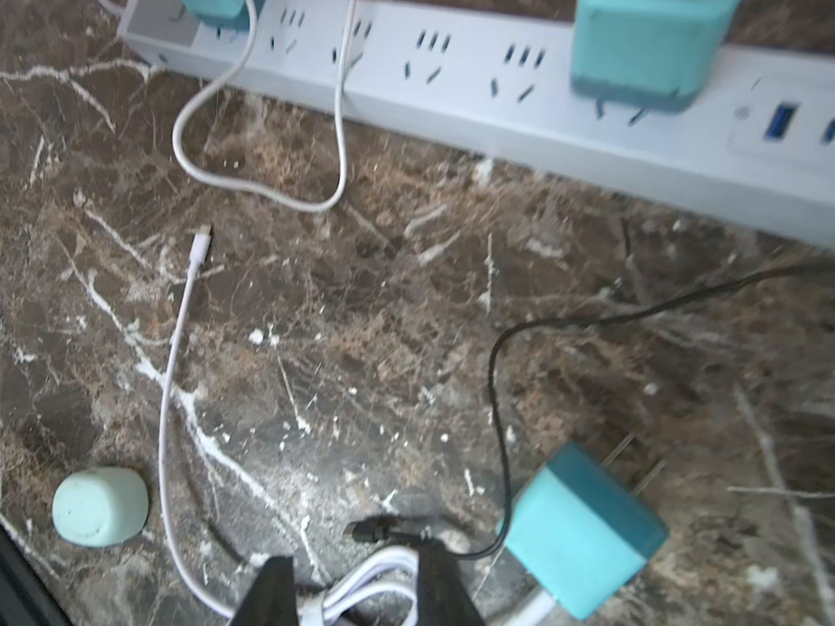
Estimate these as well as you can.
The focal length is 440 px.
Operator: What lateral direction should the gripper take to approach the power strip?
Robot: right
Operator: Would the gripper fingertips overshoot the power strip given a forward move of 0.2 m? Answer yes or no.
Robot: yes
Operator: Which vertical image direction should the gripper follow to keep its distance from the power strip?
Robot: down
